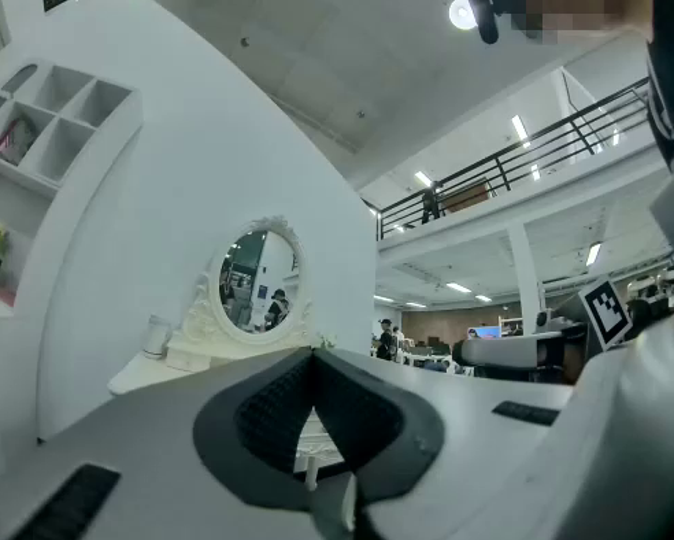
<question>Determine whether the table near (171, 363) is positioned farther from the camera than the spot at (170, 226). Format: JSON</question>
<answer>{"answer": false}</answer>
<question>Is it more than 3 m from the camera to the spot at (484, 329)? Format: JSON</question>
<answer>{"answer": true}</answer>
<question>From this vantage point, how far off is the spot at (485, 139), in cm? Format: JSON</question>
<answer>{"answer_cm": 380.9}</answer>
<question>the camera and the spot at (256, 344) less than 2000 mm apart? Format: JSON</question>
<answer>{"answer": true}</answer>
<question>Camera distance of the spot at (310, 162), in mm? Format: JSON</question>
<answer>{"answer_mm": 1471}</answer>
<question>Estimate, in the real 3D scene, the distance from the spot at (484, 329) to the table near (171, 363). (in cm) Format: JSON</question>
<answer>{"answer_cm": 812.7}</answer>
